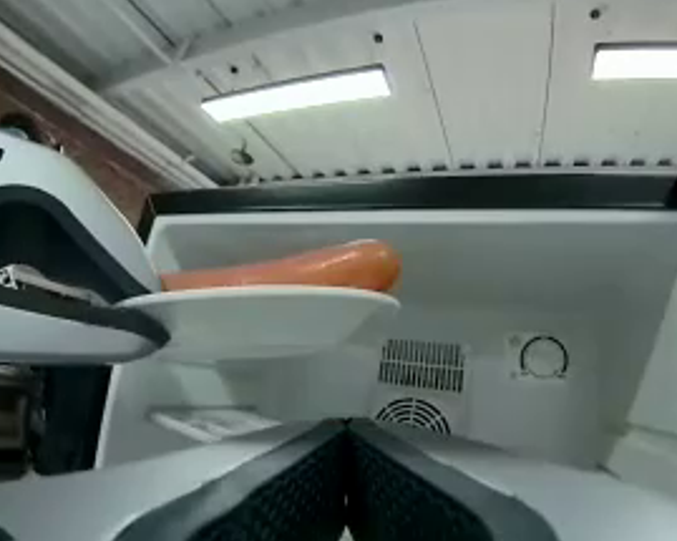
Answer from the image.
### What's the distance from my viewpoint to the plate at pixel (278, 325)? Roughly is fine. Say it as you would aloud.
fifteen centimetres

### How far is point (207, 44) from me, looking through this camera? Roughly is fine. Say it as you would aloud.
one hundred ninety-six centimetres

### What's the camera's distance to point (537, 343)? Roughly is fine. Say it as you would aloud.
thirty-five centimetres

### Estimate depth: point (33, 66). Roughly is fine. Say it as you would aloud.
one hundred eighty-five centimetres

